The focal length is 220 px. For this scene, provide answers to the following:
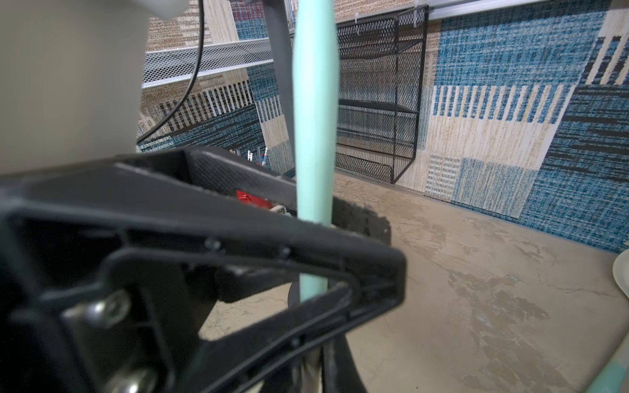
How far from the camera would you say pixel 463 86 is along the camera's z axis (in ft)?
1.492

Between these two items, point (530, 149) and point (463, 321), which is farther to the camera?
point (530, 149)

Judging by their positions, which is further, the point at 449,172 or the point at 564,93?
the point at 449,172

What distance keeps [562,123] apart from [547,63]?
10.1cm

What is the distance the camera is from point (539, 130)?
0.407 meters

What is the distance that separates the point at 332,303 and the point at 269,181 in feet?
0.166

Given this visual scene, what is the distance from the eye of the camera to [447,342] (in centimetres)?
32.0

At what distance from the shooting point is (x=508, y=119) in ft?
1.406

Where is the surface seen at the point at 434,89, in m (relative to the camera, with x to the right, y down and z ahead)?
(0.276, -0.219, 0.493)

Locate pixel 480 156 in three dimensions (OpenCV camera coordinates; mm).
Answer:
(376, -78, 489)

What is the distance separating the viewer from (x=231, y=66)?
54.1 cm

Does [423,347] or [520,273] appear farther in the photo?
[520,273]

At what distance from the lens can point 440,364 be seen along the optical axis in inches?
11.86

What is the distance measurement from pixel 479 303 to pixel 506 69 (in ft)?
1.269

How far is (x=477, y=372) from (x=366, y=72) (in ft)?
1.957

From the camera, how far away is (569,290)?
35.1cm

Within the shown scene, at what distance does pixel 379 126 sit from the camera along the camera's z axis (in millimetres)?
616
